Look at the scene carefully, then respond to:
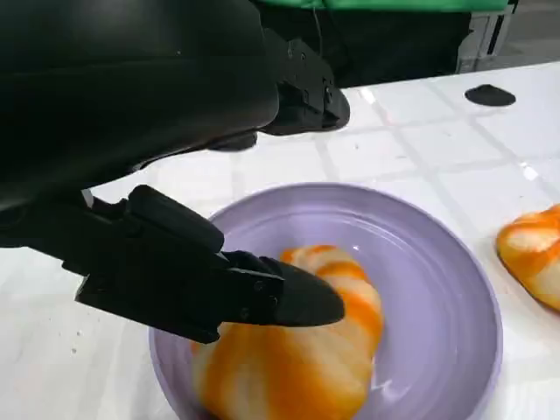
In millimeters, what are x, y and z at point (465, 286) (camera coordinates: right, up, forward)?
(111, -46, 210)

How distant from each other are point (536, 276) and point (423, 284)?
0.067 m

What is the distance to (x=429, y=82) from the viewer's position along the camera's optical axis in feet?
1.576

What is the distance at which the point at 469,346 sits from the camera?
18.7 cm

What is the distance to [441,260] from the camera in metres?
0.228

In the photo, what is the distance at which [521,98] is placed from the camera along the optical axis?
1.398ft

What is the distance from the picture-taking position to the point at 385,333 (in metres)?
0.206

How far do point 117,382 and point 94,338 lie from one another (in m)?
0.039

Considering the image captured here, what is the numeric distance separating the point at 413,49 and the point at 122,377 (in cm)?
66.6

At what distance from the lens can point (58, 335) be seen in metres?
0.224

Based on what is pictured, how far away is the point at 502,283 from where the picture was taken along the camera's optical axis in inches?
9.02

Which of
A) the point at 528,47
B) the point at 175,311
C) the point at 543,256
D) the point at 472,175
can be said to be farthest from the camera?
the point at 528,47

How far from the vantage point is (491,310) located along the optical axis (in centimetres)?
18.9

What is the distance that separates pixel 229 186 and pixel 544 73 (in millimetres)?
471

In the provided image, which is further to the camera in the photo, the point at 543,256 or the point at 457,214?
the point at 457,214

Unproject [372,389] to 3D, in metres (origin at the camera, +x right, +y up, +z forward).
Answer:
(0.047, -0.096, 0.183)

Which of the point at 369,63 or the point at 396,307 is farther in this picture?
the point at 369,63

